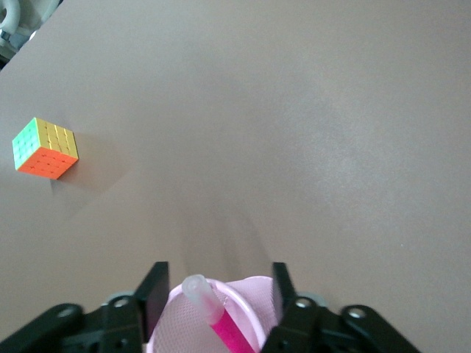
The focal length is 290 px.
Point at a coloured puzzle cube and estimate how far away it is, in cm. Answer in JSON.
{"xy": [45, 150], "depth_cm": 39.7}
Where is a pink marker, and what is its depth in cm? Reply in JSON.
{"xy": [195, 286], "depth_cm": 14.7}
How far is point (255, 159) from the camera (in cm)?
29.1
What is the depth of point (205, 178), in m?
0.314
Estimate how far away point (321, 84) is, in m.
0.277
